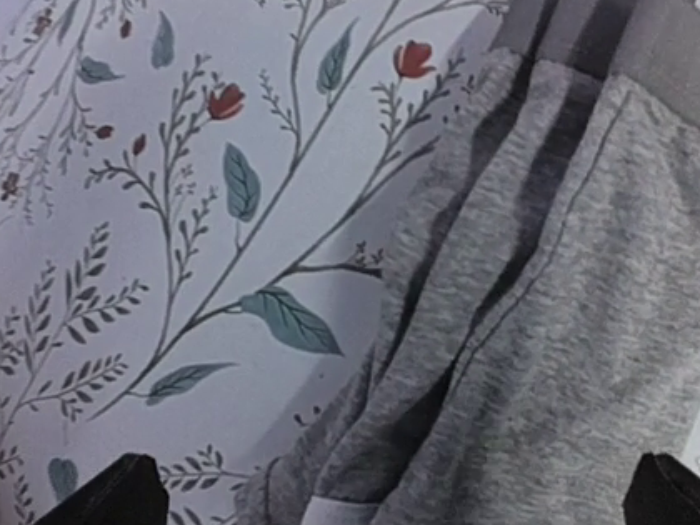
Along where the gripper points, the separation between its tips and the grey underwear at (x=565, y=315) is 2in.
